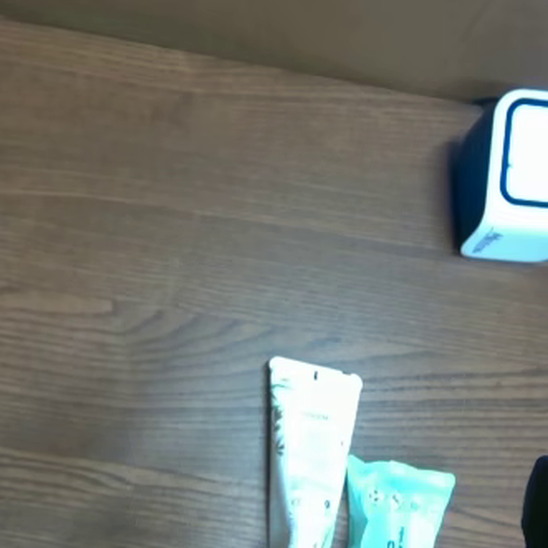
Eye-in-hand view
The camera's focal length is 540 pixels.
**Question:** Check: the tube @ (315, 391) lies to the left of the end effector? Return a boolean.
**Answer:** false

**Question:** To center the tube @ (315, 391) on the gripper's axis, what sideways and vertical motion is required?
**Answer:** right: 6.3 cm, down: 17.9 cm

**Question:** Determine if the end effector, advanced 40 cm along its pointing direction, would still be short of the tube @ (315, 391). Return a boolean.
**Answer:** false

